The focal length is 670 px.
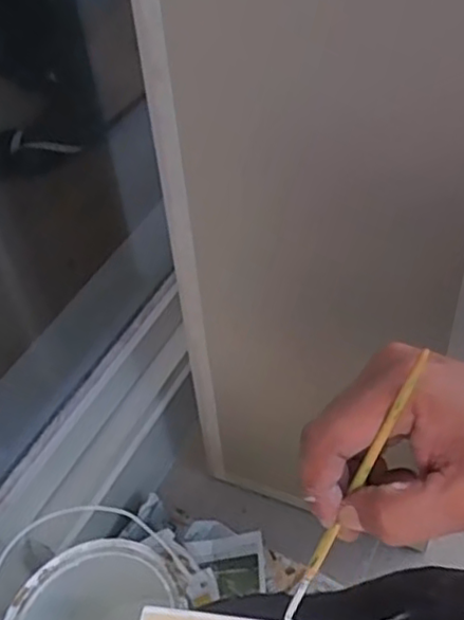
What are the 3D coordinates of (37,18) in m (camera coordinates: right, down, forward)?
(-0.282, -0.432, 1.054)

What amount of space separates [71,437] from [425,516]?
1.877 ft

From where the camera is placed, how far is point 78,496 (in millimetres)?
773

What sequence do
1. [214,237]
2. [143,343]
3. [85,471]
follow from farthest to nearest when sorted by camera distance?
[143,343], [85,471], [214,237]

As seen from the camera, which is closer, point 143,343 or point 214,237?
point 214,237

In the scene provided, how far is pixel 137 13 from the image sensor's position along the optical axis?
0.513 meters

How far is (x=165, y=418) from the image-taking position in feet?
3.050

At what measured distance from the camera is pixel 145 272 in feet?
3.866

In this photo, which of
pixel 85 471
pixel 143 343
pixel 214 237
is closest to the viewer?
pixel 214 237

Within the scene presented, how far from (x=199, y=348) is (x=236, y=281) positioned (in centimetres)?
11.3

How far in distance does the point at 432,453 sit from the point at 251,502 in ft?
2.072

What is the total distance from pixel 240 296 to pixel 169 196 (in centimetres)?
12.1

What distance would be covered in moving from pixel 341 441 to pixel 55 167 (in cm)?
114.4

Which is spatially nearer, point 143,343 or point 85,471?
point 85,471

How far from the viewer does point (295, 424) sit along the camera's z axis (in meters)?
0.761

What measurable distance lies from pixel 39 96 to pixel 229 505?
77.2 centimetres

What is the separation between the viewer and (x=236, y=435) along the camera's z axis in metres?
0.808

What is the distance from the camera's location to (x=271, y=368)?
28.20 inches

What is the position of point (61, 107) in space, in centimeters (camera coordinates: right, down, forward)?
(-29.0, -35.3, 123.4)

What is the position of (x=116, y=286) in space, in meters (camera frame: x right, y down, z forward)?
(-0.181, -0.038, 1.131)

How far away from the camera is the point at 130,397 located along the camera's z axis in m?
0.848

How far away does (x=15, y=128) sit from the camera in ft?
4.253
